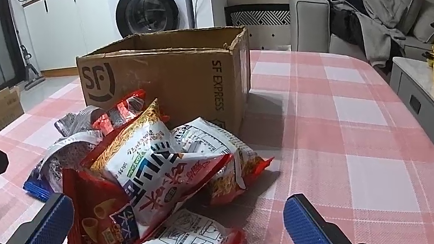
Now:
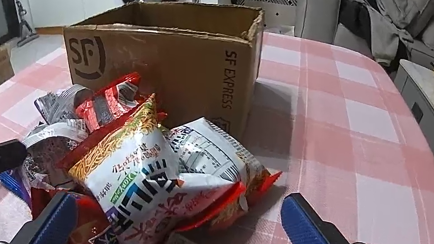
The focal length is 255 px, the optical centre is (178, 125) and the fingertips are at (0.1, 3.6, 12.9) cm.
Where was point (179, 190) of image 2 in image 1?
[180, 160]
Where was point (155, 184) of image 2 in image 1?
[161, 157]
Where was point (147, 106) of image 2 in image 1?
[151, 107]
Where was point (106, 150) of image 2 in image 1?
[121, 140]
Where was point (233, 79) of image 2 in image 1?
[221, 84]
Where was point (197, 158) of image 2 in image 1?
[196, 146]
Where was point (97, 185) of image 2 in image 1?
[115, 167]
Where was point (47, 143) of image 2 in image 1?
[70, 148]
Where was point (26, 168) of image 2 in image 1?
[53, 170]
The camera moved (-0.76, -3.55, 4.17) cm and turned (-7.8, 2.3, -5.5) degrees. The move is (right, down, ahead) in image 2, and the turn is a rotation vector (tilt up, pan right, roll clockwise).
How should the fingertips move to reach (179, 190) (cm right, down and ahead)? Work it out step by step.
Same point in image 1: (180, 160)
Lens distortion: small
Corrected for the turn = (180, 160) rotated by (7.8, -2.3, 5.5) degrees = (168, 125)
Shift in y = 125 − 190 = -65 px
Pixels from centre = 125 − 125 = 0 px
Depth = (focal length × move down − pixels from centre × move ahead) / shift = (255 × (-3.55) − 0 × 4.17) / (-65) = (-905.25 − 0) / (-65) = -905.25 / (-65) = 13.9 cm
Right of the camera = (x − centre x) × depth / focal length = (179 − 178) × 13.9 / 255 = 0.1 cm
Down from the camera = (y − centre y) × depth / focal length = (190 − 125) × 13.9 / 255 = 3.5 cm
From the fingertips = (right, down, depth) − fingertips = (0.1, 3.5, 13.9) − (0.1, 3.6, 12.9) = (0.0, -0.1, 1.0) cm
Between the fingers? maybe
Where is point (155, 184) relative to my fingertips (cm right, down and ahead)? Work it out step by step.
Same point in image 1: (161, 157)
Lens distortion: small
Corrected for the turn = (161, 157) rotated by (7.8, -2.3, 5.5) degrees = (150, 120)
Shift in y = 120 − 184 = -64 px
Pixels from centre = 120 − 125 = -5 px
Depth = (focal length × move down − pixels from centre × move ahead) / shift = (255 × (-3.55) − (-5) × 4.17) / (-64) = (-905.25 − (-20.85)) / (-64) = -884.4 / (-64) = 13.8 cm
Right of the camera = (x − centre x) × depth / focal length = (155 − 178) × 13.8 / 255 = -1.2 cm
Down from the camera = (y − centre y) × depth / focal length = (184 − 125) × 13.8 / 255 = 3.2 cm
From the fingertips = (right, down, depth) − fingertips = (-1.2, 3.2, 13.8) − (0.1, 3.6, 12.9) = (-1.3, -0.4, 0.9) cm
Between the fingers? maybe
